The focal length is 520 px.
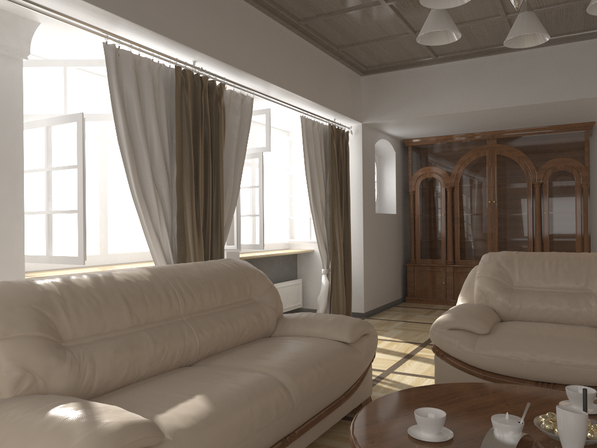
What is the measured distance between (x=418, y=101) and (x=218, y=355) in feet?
13.7

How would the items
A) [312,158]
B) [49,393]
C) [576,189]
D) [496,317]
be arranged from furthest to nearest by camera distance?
[576,189] > [312,158] > [496,317] > [49,393]

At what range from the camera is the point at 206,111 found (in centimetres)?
379

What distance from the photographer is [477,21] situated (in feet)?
15.0

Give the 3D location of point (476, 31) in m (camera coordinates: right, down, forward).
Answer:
(1.67, -1.80, 4.84)

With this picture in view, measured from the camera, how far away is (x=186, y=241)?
356cm

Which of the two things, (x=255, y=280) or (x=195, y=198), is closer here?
(x=255, y=280)

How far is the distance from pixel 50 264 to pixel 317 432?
90.9 inches

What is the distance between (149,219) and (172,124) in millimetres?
701

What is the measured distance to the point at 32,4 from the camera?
2594 millimetres

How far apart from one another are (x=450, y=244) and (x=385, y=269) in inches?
39.9

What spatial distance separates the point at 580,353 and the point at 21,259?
10.4 ft

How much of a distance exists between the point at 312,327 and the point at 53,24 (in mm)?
2340

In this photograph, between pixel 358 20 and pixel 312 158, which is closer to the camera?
pixel 358 20

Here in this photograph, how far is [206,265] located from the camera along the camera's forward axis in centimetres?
292

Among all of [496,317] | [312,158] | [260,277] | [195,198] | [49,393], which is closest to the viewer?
[49,393]

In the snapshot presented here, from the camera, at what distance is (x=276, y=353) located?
252 centimetres

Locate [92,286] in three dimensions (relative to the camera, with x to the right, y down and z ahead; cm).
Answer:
(-87, 26, 218)

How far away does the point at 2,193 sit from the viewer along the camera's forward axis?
2883mm

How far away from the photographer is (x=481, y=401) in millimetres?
2059

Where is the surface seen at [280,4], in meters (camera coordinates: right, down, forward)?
(-0.15, -1.79, 4.22)

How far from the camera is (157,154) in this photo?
11.2 ft
